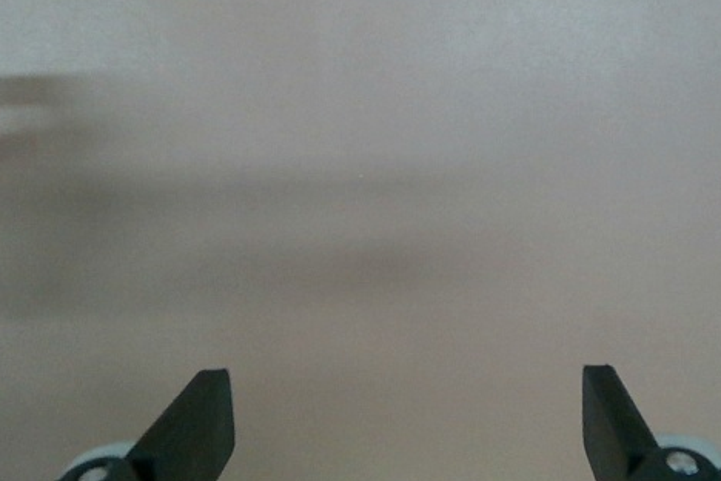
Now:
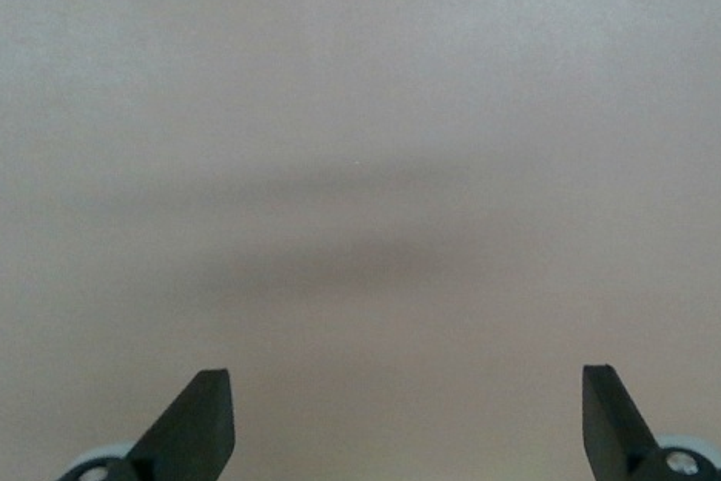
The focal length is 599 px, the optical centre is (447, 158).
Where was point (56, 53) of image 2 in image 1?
[63, 47]
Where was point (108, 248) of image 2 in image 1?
[102, 248]
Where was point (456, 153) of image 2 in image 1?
[461, 172]
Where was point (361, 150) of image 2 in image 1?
[365, 163]
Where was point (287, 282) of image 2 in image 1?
[282, 292]
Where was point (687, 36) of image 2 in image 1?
[699, 68]
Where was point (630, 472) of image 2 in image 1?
on the gripper
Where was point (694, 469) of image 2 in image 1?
on the gripper
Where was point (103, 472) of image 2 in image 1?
on the gripper
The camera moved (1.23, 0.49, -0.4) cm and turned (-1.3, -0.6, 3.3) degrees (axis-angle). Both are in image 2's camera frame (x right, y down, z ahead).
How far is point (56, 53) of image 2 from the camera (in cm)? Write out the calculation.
In image 1: (63, 47)
Lens distortion: small
With the camera's turn undone = (63, 47) rotated by (1.3, 0.6, -3.3) degrees = (64, 56)
Shift in x = 64 − 56 = 8 px, too small to triangulate
Depth ≈ 63.5 cm
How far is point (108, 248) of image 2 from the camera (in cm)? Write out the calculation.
In image 1: (102, 248)
Lens distortion: small
With the camera's turn undone = (102, 248) rotated by (1.3, 0.6, -3.3) degrees = (117, 253)
Shift in x = 117 − 108 = 9 px, too small to triangulate
Depth ≈ 66.6 cm
